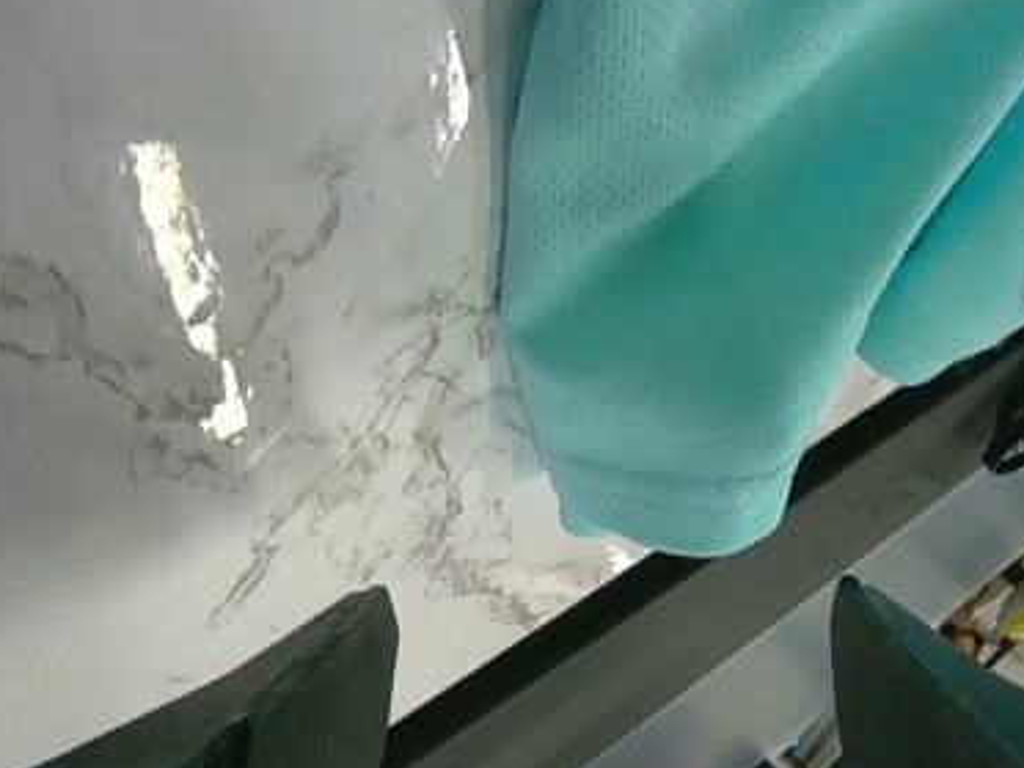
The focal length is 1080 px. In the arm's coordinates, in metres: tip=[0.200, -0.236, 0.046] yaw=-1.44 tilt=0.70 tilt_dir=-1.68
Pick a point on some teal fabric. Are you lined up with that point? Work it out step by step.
Teal fabric: at (865, 64)
Going straight down, the gripper lands at: (429, 413)
Gap right in the image ≈ 0.059 m
Gap up in the image ≈ 0.050 m
Image right, in the arm's axes = (cos(yaw), sin(yaw)) = (cos(-1.44), sin(-1.44)) = (0.130, -0.991)
Image up, in the arm's axes = (-sin(yaw), cos(yaw)) = (0.991, 0.130)
Move = gap right × image right + gap up × image up = 0.059 × (0.130, -0.991) + 0.050 × (0.991, 0.130) = (0.057, -0.052) m
Target = tip + move = (0.200, -0.236) + (0.057, -0.052) = (0.257, -0.288) m
Length of the move = √(0.057² + (-0.052)²) = 0.077 m
Lined up (within 0.02 m)? 0.077 ≥ 0.02, so no
